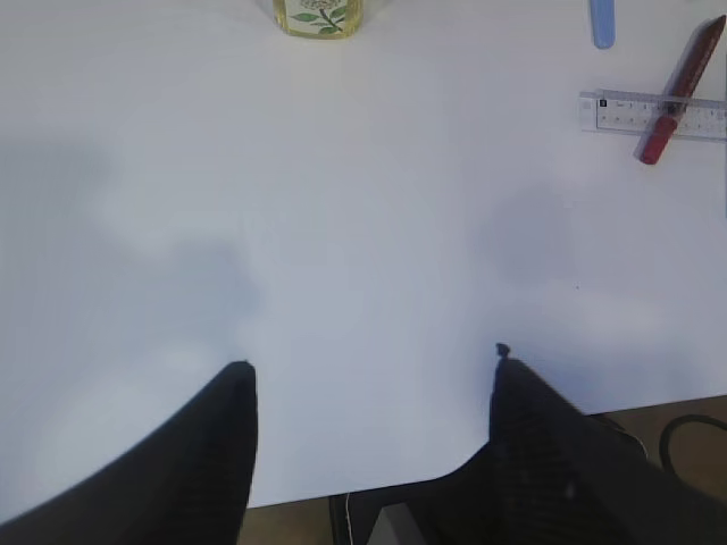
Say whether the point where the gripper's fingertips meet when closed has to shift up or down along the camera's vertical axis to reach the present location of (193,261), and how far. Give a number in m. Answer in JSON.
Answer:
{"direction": "up", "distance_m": 0.027}

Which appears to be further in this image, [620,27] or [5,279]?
[620,27]

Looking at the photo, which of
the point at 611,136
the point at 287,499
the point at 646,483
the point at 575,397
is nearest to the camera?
the point at 646,483

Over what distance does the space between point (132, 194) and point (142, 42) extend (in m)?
0.11

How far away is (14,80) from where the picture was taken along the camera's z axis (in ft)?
1.21

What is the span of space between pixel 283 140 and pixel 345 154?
0.04 metres

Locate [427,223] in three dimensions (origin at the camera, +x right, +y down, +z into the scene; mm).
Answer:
(43, -21, 378)

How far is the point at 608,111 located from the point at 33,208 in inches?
15.50

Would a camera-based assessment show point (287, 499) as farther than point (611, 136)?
No

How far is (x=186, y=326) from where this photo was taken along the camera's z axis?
13.86 inches

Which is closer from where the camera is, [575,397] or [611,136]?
[575,397]

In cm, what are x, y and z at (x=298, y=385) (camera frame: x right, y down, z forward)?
(-4.2, 8.3, 35.3)

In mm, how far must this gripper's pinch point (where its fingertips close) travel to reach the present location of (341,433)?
244

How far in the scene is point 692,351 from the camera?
0.38 meters

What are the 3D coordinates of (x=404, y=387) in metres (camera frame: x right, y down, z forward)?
(0.026, 0.086, 0.359)

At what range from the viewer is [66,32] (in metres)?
0.38

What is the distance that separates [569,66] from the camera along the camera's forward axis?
40.8 centimetres

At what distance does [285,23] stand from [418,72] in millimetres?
97

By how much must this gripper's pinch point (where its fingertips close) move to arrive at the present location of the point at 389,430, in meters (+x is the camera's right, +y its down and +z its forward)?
(0.013, 0.080, 0.233)

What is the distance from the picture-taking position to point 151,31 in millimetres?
383

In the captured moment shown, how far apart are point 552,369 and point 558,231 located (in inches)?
3.70

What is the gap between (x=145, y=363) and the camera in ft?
1.14

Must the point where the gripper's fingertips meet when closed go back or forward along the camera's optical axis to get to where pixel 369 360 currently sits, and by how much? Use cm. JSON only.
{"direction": "forward", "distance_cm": 23.9}

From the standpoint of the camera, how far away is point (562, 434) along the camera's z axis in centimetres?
8.7

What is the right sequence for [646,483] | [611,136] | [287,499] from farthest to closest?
1. [611,136]
2. [287,499]
3. [646,483]

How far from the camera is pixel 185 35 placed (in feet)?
1.26

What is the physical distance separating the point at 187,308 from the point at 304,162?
0.399 feet
